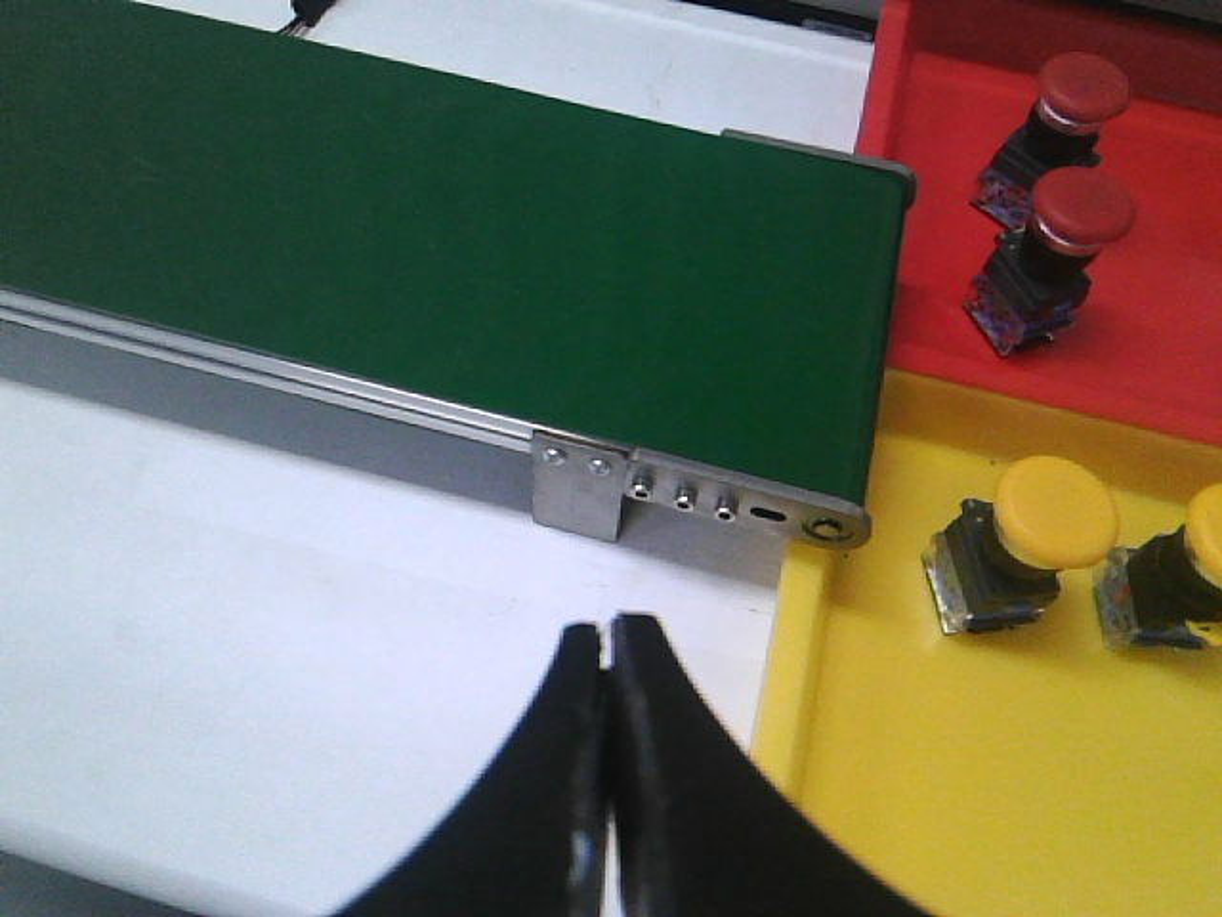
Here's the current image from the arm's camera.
For a person standing where the camera is and facing the same way, which hand, left or right, is nearer to the yellow button located at (1058, 524)? Answer: right
Pushing the yellow tray located at (1024, 772) from its right side in the image, would it travel toward the edge or the middle of the photo? Answer: the middle
